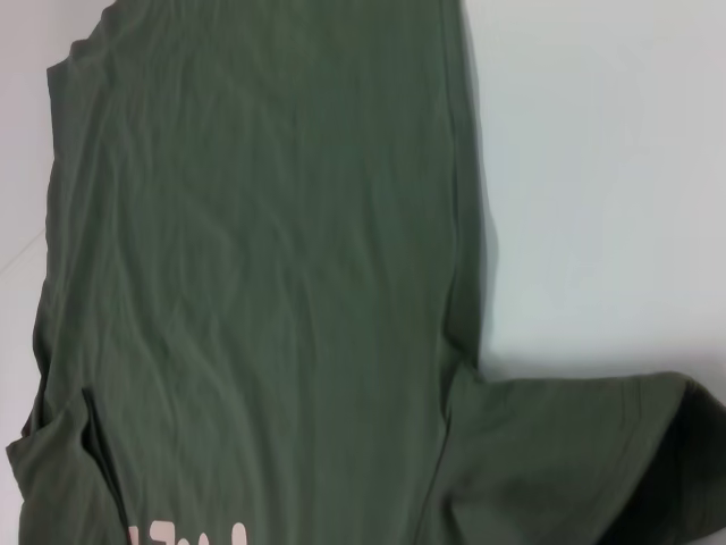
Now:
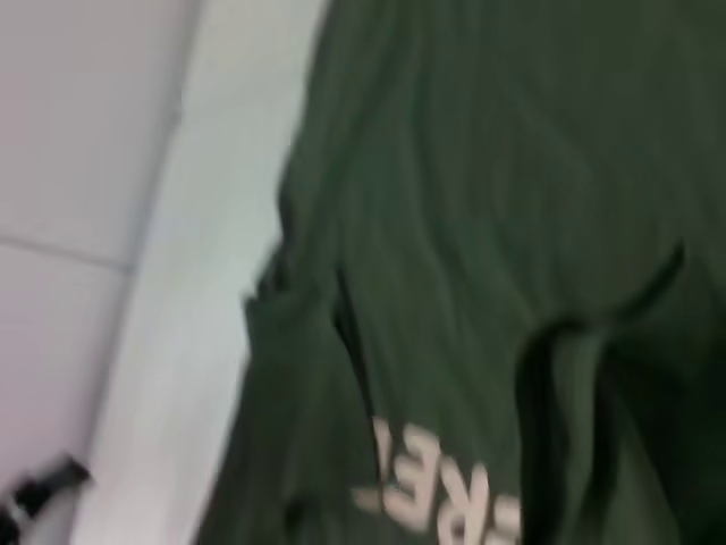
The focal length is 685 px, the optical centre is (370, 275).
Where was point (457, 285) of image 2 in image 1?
[168, 368]
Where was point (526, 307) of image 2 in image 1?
[213, 365]
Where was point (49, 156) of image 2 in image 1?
out of view
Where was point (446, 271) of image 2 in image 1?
[159, 359]
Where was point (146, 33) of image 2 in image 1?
out of view
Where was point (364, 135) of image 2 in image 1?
[92, 264]
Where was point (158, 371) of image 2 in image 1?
out of view
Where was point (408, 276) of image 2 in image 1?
[135, 375]
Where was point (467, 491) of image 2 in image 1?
out of view
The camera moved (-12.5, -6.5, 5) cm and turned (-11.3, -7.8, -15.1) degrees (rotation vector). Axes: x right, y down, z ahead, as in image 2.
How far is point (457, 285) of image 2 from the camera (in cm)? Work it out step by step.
Same point in image 1: (168, 368)
Lens distortion: small
With the camera's turn undone = (168, 368) rotated by (11.3, 7.8, 15.1) degrees = (266, 191)
Shift in x = 266 − 457 = -191 px
Pixels from centre = 266 − 370 = -104 px
Depth = (focal length × move right − pixels from centre × move ahead) ÷ shift = (685 × (-12.5) − (-104) × 5) ÷ (-191) = (-8562.5 − (-520)) ÷ (-191) = -8042.5 ÷ (-191) = 42.1 cm
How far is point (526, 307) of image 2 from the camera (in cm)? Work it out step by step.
Same point in image 1: (213, 365)
Lens distortion: small
With the camera's turn undone = (213, 365) rotated by (11.3, 7.8, 15.1) degrees = (308, 199)
Shift in x = 308 − 526 = -218 px
Pixels from centre = 308 − 370 = -62 px
Depth = (focal length × move right − pixels from centre × move ahead) ÷ shift = (685 × (-12.5) − (-62) × 5) ÷ (-218) = (-8562.5 − (-310)) ÷ (-218) = -8252.5 ÷ (-218) = 37.9 cm
